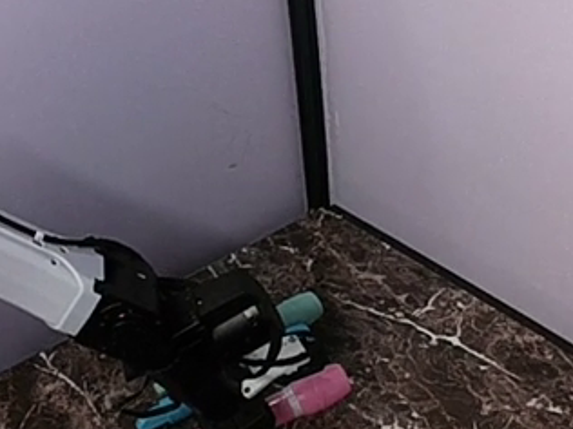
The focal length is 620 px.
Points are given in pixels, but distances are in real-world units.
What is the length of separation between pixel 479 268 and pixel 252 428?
42.9cm

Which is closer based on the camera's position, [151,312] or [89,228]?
[151,312]

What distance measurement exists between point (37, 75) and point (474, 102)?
21.20 inches

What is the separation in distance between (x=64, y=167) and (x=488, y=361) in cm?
59.6

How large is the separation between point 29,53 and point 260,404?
0.489 metres

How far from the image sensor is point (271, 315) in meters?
0.518

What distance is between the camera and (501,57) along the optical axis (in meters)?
0.675

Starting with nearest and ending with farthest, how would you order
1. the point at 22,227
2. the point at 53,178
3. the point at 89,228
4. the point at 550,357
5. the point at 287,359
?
the point at 22,227 → the point at 287,359 → the point at 550,357 → the point at 53,178 → the point at 89,228

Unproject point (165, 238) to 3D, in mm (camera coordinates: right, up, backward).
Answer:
(-183, -36, -934)

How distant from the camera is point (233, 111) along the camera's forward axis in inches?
36.44

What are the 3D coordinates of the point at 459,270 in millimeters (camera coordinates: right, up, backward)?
(253, -81, -884)

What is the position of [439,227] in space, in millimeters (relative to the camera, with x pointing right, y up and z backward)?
(221, -18, -880)

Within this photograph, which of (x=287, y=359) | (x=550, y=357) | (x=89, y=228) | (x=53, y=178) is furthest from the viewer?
(x=89, y=228)

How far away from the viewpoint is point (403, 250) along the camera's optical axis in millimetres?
952

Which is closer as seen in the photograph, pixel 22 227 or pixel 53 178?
pixel 22 227

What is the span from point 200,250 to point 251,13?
37.9cm

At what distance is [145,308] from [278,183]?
592 mm

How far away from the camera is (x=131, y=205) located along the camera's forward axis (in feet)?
2.866

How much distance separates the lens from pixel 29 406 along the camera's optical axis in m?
0.714

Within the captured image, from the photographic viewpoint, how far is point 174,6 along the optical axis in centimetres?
79.3

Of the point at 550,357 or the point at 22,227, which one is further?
the point at 550,357

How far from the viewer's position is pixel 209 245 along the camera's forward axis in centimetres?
99.7

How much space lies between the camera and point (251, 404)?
0.574 m
